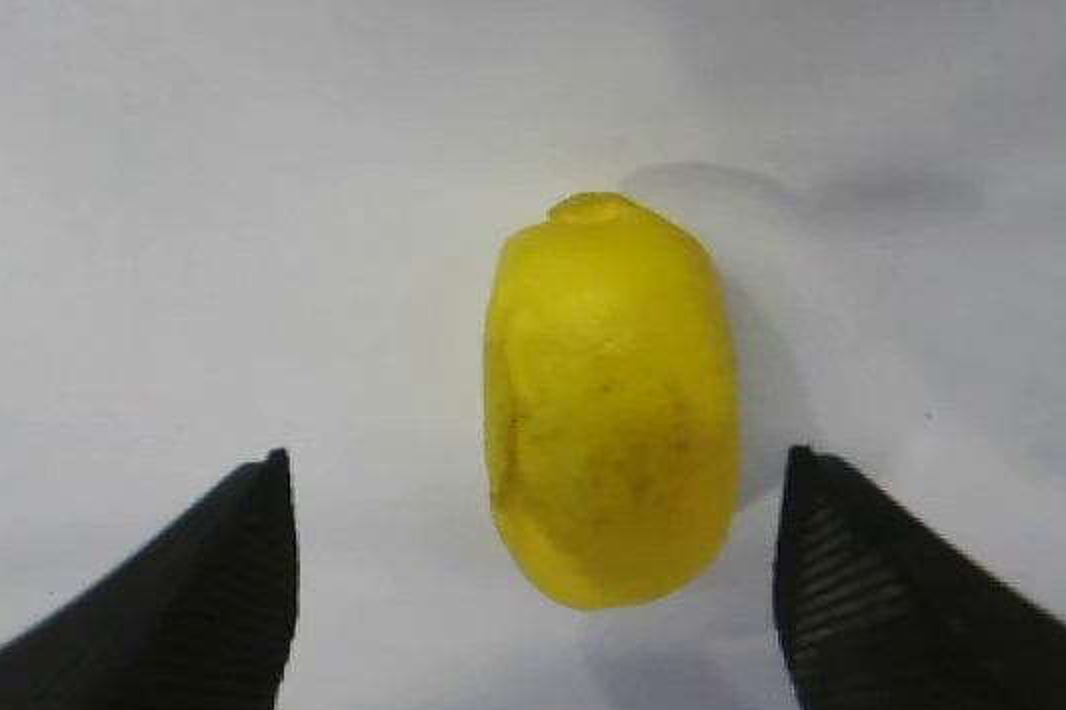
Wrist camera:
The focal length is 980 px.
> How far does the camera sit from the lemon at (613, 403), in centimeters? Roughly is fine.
14 cm or so.
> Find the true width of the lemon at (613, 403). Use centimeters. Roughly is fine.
Just about 4 cm.
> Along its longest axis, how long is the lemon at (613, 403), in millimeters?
Somewhere around 65 mm.
